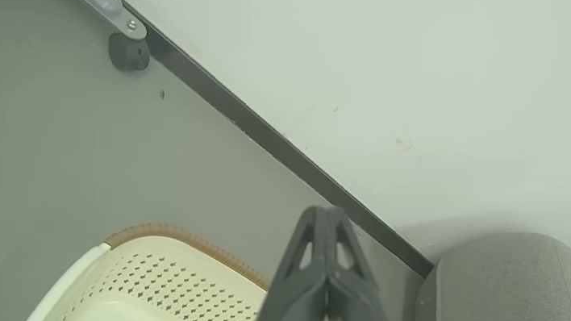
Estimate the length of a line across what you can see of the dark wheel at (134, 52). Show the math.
Real span ≈ 6.1 cm
Edge pixels: (109, 52), (148, 52)
Span in pixels = 148 − 109 = 39 px
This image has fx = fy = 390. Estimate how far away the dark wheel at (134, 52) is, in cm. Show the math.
Distance from the camera = focal length × real span ÷ span in pixels = 390 × 6.1 ÷ 39 = 61.0 cm
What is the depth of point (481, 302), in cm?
66.7
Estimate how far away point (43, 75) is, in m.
0.526
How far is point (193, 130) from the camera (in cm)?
66.9
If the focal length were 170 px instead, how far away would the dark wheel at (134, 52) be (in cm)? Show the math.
Distance from the camera = focal length × real span ÷ span in pixels = 170 × 6.1 ÷ 39 = 26.6 cm
